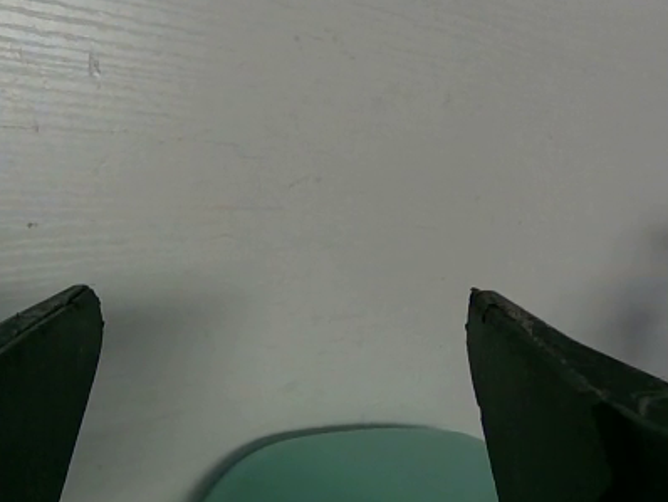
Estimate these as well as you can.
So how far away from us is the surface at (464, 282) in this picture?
Roughly 0.332 m.

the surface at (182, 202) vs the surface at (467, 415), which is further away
The surface at (467, 415).

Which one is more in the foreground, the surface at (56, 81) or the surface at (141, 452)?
The surface at (56, 81).

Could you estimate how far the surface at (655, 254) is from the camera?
Roughly 0.472 m.

